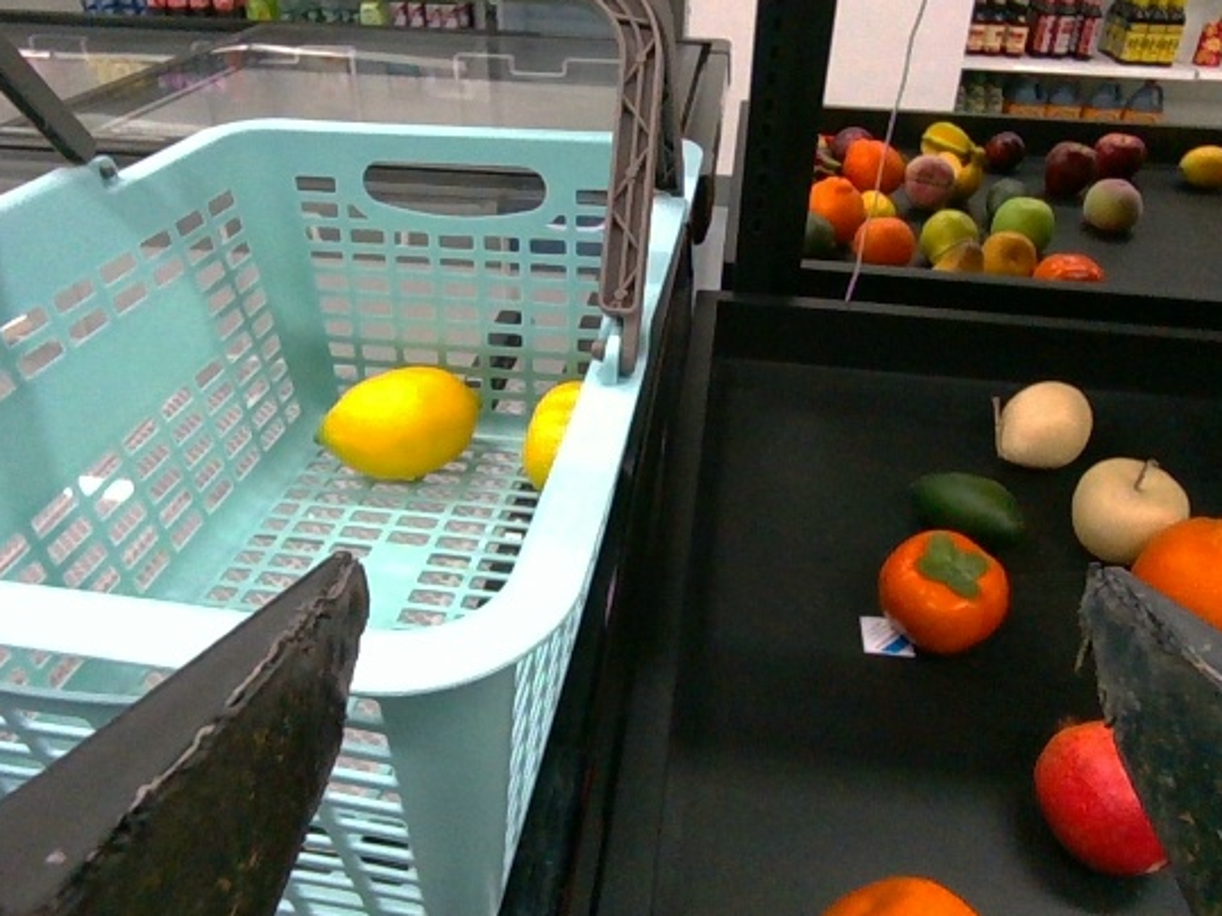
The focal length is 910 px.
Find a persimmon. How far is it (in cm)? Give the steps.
Position in the image: (942, 592)
Endpoints: (898, 545), (990, 636)
Span in pixels = sqrt((990 - 898)**2 + (636 - 545)**2) = 129 px
True span ~ 8.5 cm
Distance = focal length * true span / span in pixels = 910 * 8.5 / 129 = 60.0 cm
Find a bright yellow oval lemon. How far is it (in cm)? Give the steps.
Position in the image: (400, 422)
Endpoints: (361, 472), (445, 371)
Span in pixels = sqrt((445 - 361)**2 + (472 - 371)**2) = 131 px
True span ~ 7.3 cm
Distance = focal length * true span / span in pixels = 910 * 7.3 / 131 = 50.7 cm
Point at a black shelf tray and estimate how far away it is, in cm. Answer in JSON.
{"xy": [783, 751], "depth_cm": 56.6}
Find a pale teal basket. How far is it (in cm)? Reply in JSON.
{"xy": [57, 615], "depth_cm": 18.7}
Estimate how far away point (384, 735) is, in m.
0.21
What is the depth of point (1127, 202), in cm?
133.3
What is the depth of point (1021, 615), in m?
0.67
